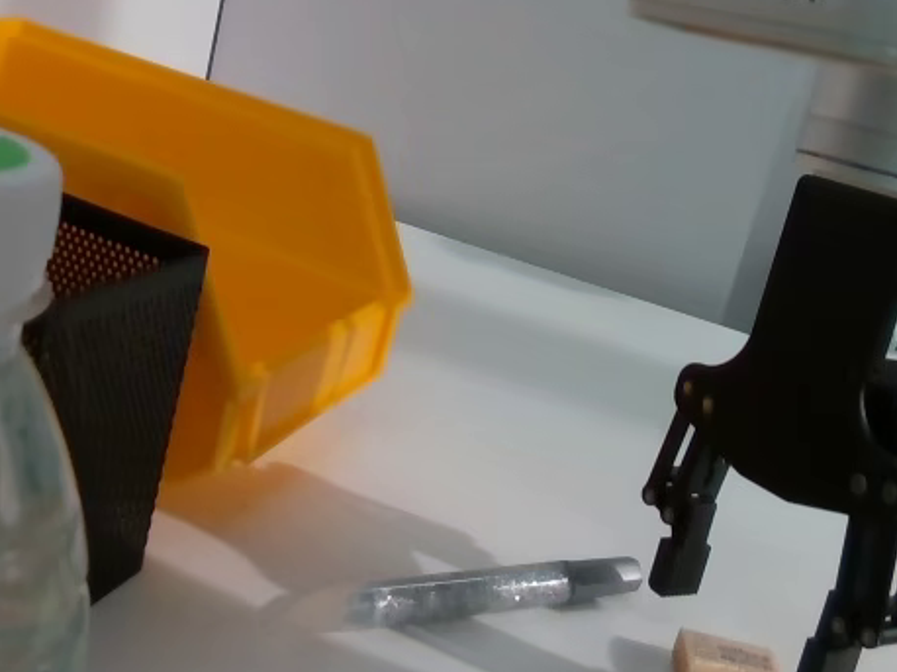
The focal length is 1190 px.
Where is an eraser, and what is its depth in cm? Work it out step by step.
Pixel: (725, 663)
Endpoints: (672, 662), (776, 662)
Apparent size = 776 - 672 = 104 px
True size: about 3.5 cm
Distance from the camera = focal length * true size / apparent size = 1190 * 3.5 / 104 = 40.0 cm
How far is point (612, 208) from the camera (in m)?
0.813
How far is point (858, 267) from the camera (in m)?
0.319
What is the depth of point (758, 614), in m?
0.443
